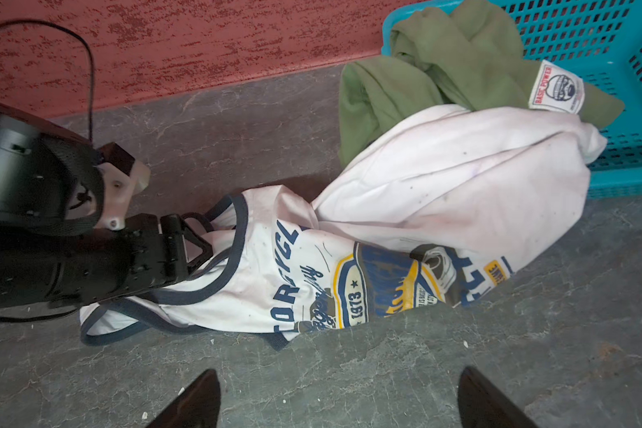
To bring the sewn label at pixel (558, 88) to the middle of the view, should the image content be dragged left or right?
left
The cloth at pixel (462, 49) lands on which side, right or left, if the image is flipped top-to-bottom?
right
